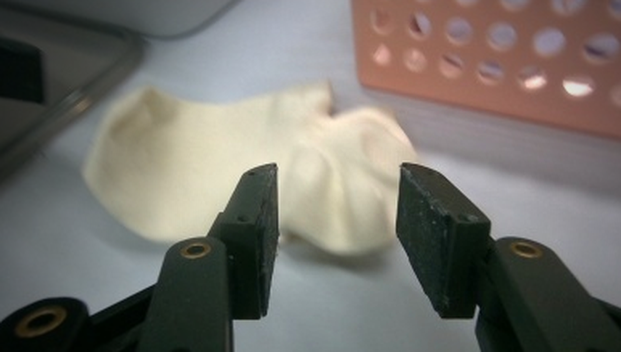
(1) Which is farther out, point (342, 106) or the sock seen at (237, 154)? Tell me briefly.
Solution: Looks like point (342, 106).
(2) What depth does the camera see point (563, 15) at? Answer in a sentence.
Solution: Point (563, 15) sits about 10.9 centimetres away.
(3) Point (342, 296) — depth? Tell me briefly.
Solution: Close to 11.3 centimetres.
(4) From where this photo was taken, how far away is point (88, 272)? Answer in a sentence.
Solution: The camera is 13.2 centimetres from point (88, 272).
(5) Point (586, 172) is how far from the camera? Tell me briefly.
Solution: Maybe 12.8 centimetres.
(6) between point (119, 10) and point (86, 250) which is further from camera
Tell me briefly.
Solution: Looks like point (119, 10).
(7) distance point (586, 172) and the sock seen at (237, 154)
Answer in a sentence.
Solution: They're about 13.0 centimetres apart.
